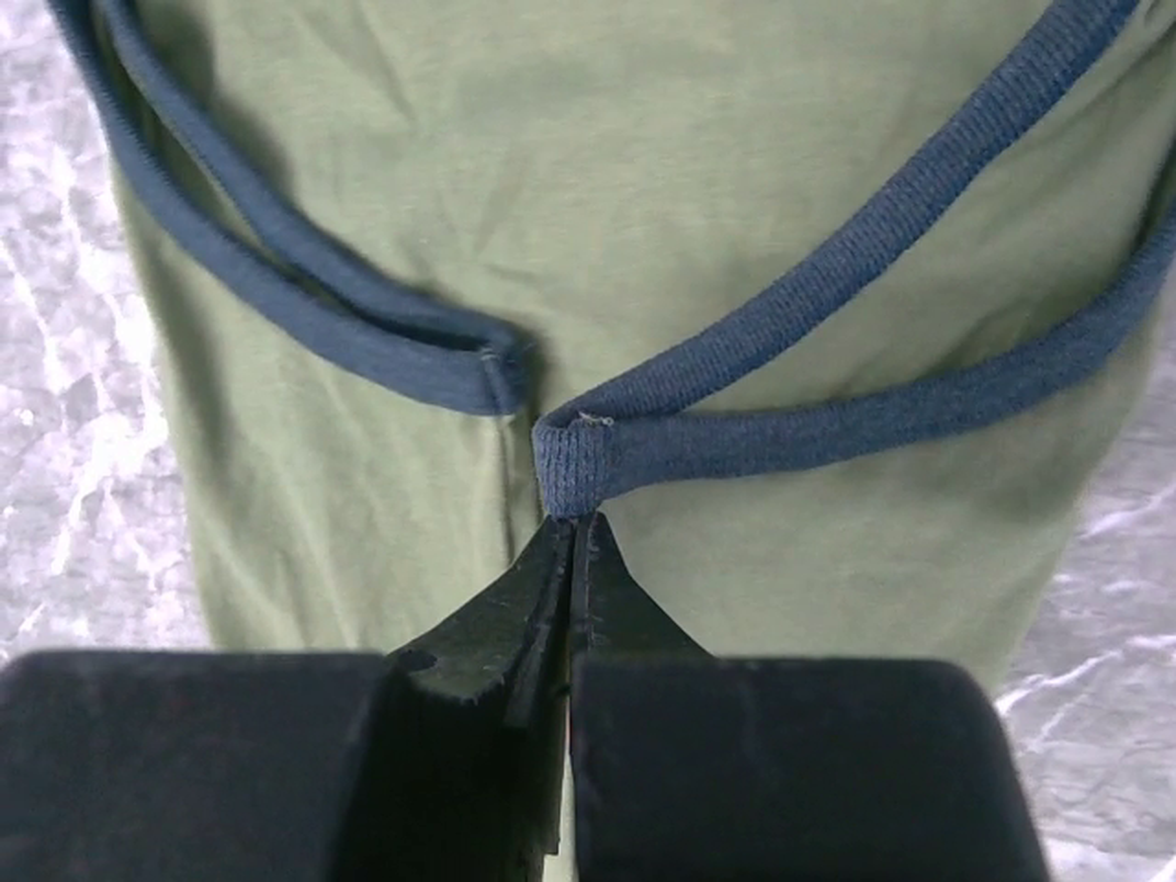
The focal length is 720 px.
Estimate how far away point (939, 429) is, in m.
0.161
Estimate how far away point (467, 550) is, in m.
0.211
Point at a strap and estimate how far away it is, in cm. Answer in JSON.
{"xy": [447, 357], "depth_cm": 18.0}
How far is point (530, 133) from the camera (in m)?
0.168
